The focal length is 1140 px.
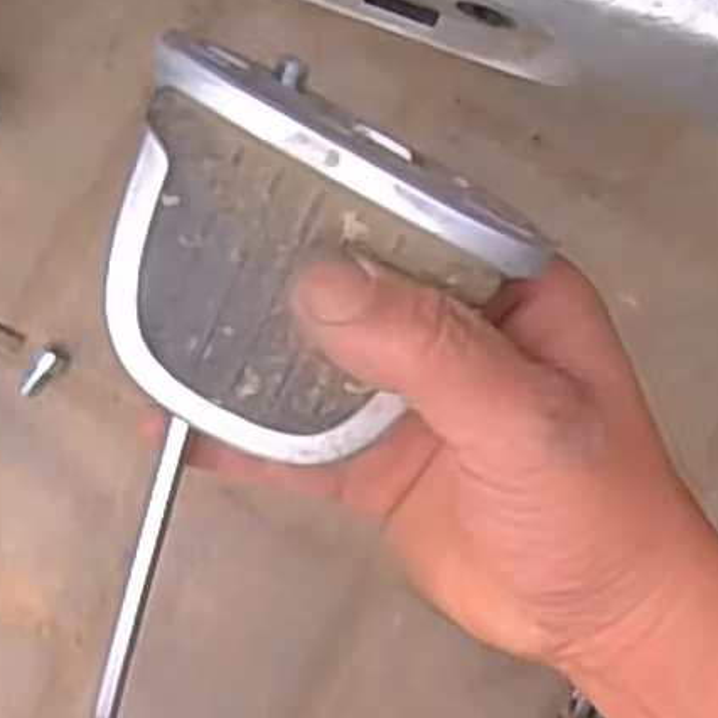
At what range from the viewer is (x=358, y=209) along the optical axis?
23.2 centimetres

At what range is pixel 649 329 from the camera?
20.09 inches

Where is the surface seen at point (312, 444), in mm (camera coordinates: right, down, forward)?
(-9, 19, 252)

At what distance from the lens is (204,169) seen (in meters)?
0.24

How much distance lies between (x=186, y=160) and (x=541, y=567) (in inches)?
4.36

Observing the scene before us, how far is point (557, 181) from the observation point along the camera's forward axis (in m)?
0.52

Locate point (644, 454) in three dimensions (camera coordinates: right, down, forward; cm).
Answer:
(6.2, 2.1, 24.2)

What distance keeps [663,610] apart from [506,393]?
6.5 cm

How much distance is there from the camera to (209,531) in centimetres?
52.3

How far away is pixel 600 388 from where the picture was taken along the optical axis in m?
0.24

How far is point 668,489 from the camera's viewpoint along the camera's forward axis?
24.4cm

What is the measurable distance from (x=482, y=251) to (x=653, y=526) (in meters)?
0.07

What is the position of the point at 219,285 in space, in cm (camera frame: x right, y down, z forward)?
(-2.8, -1.5, 24.2)

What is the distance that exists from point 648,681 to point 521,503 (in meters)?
0.06

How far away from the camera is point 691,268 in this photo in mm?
506

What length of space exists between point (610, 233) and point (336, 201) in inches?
12.05

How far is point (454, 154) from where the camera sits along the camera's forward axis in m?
0.53

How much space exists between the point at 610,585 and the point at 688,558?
0.02 metres
